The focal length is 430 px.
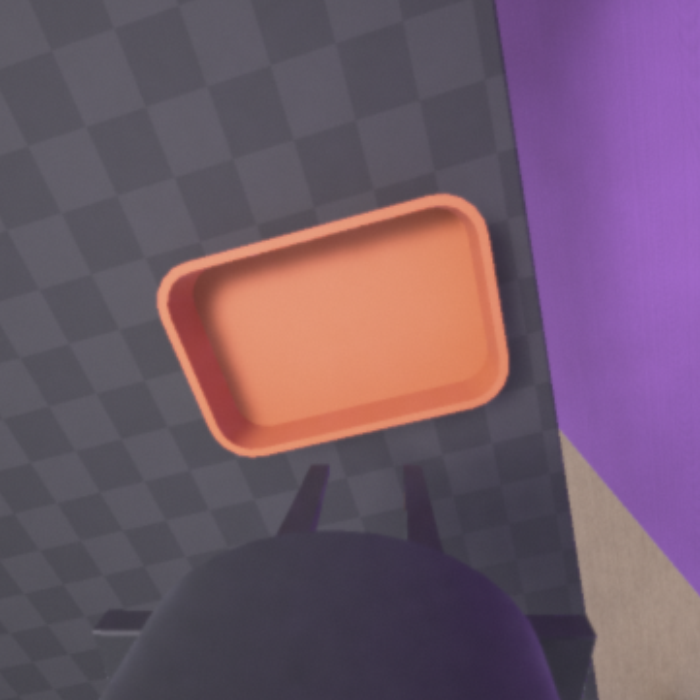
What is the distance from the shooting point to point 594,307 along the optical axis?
585 mm

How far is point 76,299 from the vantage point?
0.715ft

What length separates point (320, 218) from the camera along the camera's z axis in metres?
0.197

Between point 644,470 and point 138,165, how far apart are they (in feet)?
2.097

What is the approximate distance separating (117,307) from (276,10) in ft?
0.466

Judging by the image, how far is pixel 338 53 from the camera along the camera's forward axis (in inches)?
7.09

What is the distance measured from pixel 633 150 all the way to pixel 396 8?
0.368 metres

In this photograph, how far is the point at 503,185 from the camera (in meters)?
0.186

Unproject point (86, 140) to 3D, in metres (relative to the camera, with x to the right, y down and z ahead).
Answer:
(-0.107, -0.086, 0.198)

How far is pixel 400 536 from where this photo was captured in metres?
0.240

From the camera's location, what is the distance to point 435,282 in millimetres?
197

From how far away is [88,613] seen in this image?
10.81 inches

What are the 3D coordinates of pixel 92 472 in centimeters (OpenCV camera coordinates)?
(-13.8, 6.9, 24.5)

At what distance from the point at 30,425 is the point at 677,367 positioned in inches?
21.14
